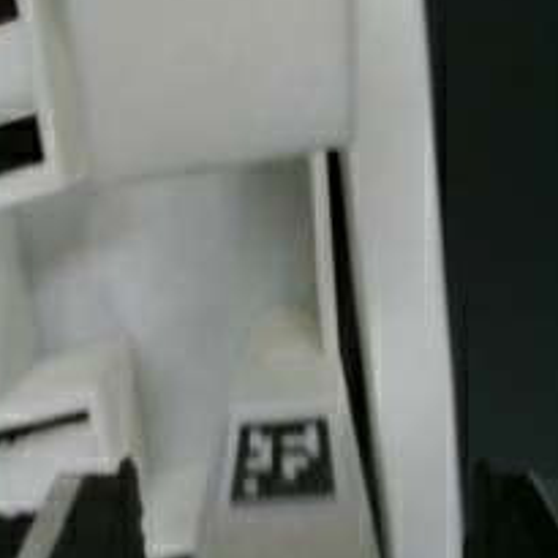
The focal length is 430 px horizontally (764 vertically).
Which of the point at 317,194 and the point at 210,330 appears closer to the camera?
the point at 317,194

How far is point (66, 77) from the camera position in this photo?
4.75 inches

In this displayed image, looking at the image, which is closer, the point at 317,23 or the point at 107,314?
the point at 317,23

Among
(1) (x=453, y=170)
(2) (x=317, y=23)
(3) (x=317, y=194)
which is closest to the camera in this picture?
(2) (x=317, y=23)

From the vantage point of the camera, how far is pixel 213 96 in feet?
0.158

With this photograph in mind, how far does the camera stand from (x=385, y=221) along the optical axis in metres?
0.109

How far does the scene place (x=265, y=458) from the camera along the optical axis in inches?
3.51

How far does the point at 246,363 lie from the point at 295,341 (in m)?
0.015

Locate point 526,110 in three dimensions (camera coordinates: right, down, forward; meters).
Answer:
(0.075, -0.029, 0.131)

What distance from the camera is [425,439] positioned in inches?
4.67

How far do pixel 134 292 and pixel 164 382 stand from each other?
0.065 ft

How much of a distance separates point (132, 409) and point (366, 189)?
8.3cm

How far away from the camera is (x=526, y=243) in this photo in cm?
13.8

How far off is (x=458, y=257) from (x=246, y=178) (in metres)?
0.070

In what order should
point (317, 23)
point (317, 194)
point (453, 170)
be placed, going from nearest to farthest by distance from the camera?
point (317, 23)
point (317, 194)
point (453, 170)

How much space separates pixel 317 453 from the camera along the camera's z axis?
0.088 meters

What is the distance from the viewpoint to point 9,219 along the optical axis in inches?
5.38

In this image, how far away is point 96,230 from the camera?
0.138 m

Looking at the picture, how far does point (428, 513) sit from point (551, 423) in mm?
59

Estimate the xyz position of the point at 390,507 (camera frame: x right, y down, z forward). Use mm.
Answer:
(31, 36, 121)

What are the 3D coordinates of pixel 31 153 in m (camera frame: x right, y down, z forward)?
(-0.077, -0.022, 0.134)

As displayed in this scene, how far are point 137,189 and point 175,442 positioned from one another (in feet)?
0.166
